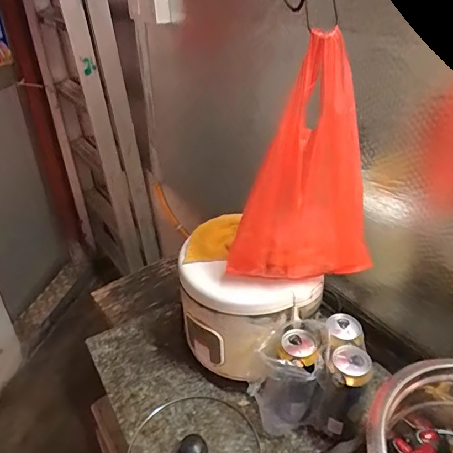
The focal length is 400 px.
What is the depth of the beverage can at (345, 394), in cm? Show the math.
Edges: (359, 347), (316, 427)
Physical span ~ 14.3 cm
Apparent span = sqrt((359 - 316)**2 + (427 - 347)**2) = 91 px
Distance = focal length * physical span / apparent span = 400 * 14.3 / 91 = 62.9 cm
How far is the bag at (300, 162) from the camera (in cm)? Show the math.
Edges: (313, 29), (337, 274)
Physical span ~ 32.5 cm
Apparent span = sqrt((337 - 313)**2 + (274 - 29)**2) = 246 px
Distance = focal length * physical span / apparent span = 400 * 32.5 / 246 = 52.8 cm
